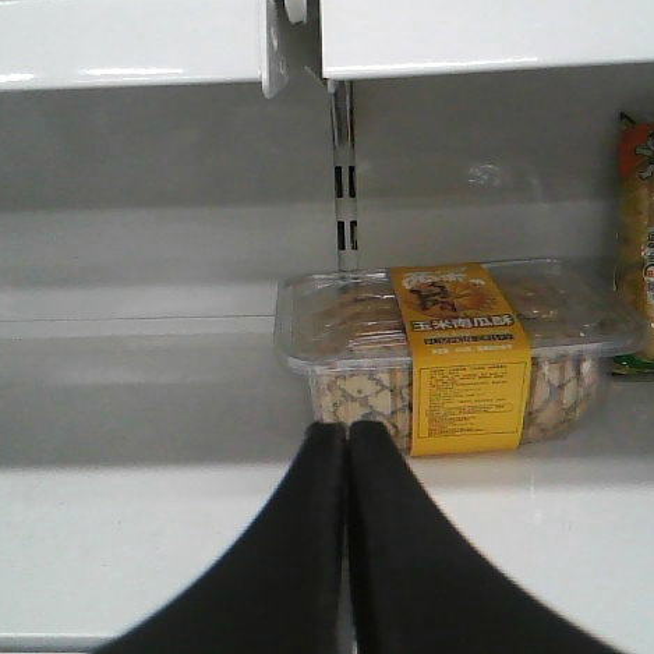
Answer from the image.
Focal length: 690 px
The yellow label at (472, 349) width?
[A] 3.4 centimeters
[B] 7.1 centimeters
B

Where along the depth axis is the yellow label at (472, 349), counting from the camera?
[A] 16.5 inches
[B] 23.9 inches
A

